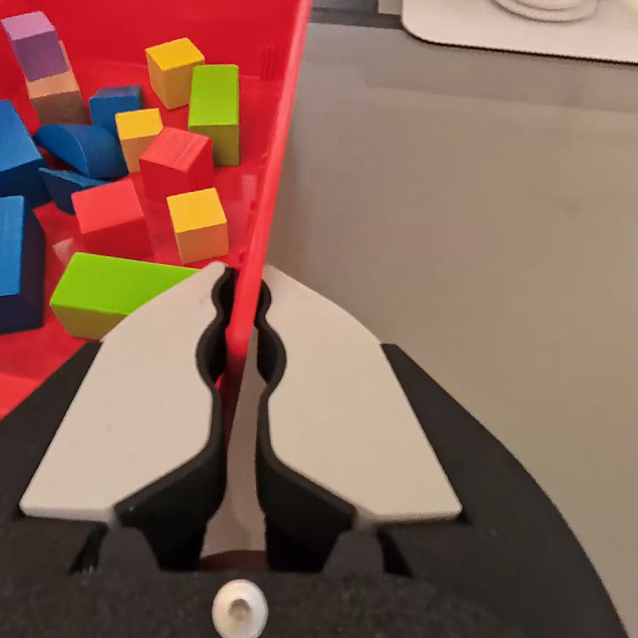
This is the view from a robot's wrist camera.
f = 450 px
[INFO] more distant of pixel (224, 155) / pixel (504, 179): pixel (504, 179)
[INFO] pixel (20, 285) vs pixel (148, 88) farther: pixel (148, 88)
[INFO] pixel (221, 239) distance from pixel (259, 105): 13.2 centimetres
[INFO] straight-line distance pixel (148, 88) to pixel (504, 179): 24.3 centimetres
